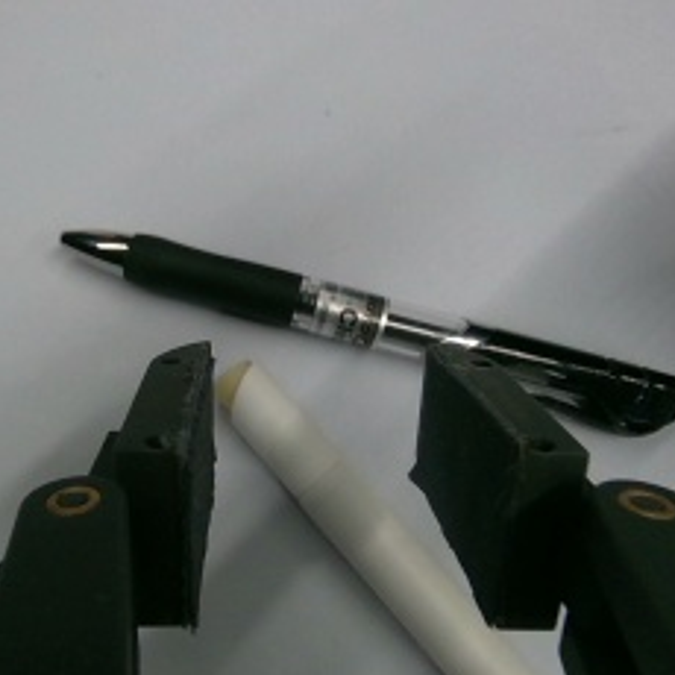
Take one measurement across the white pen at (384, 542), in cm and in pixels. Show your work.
Physical size: about 1.2 cm
Endpoints: (354, 569), (402, 527)
Size in the image = sqrt((402 - 354)^2 + (569 - 527)^2) = 64 px
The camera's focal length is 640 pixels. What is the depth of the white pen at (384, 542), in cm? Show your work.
Depth = focal length * physical size / size in the image = 640 * 1.2 / 64 = 12.0 cm
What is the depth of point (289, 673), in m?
0.12
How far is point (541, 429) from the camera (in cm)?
7.5
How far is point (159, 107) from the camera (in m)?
0.16
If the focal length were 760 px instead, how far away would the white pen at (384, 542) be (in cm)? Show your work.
Depth = focal length * physical size / size in the image = 760 * 1.2 / 64 = 14.2 cm
